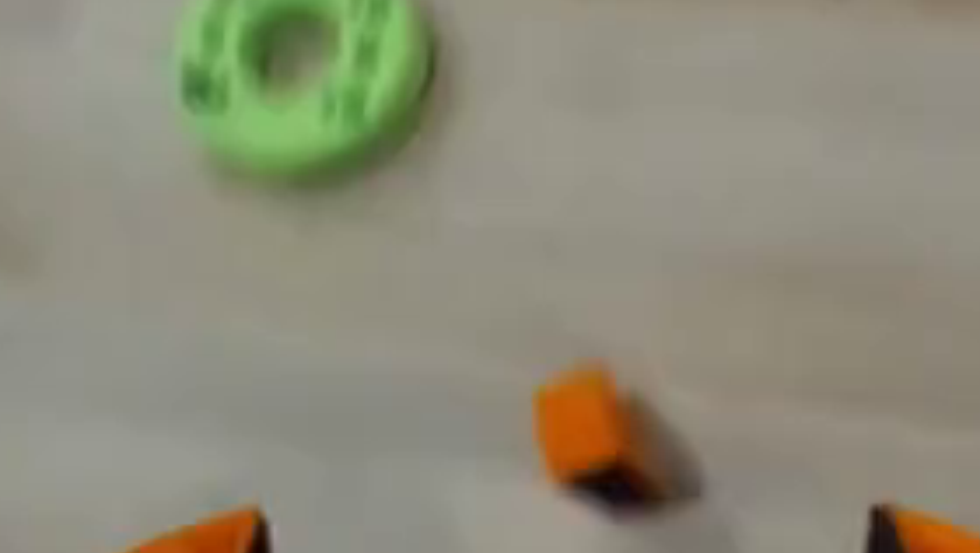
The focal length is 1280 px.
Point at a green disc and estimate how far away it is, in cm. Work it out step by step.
Position in the image: (302, 47)
Edges: (176, 59), (428, 59)
Size in pixels = 428 - 176 = 252 px
Physical size ~ 8.9 cm
Depth = focal length * physical size / size in pixels = 1280 * 8.9 / 252 = 45.2 cm
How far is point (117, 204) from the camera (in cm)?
46.2
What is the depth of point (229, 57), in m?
0.440
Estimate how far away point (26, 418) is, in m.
0.455
